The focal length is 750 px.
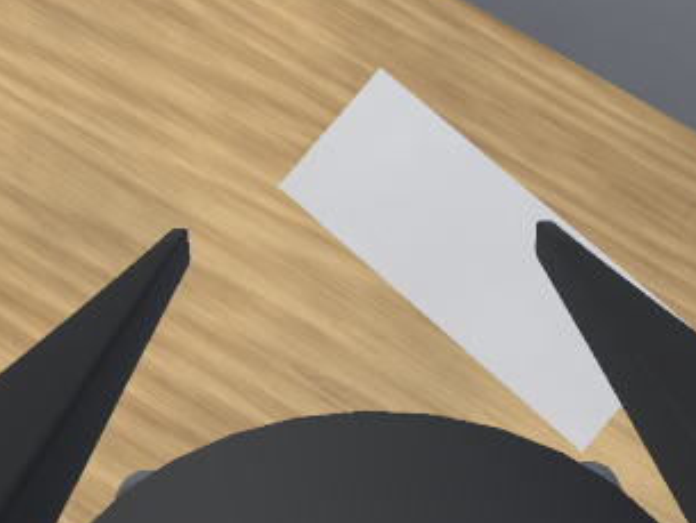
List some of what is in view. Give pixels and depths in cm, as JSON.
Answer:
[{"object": "block", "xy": [457, 247], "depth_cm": 18.5}]

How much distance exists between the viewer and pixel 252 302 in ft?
0.689

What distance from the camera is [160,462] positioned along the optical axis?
0.214 meters

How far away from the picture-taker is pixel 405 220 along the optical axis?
186 mm

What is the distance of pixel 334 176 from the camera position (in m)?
0.187

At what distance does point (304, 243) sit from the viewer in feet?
0.683

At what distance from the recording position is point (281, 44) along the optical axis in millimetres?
206
